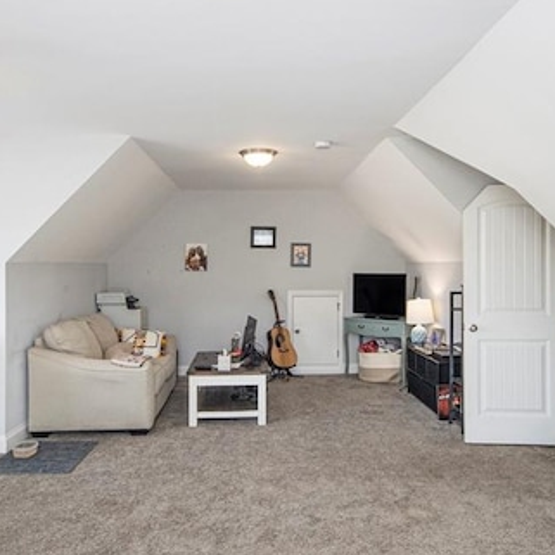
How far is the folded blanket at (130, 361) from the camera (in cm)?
427.9
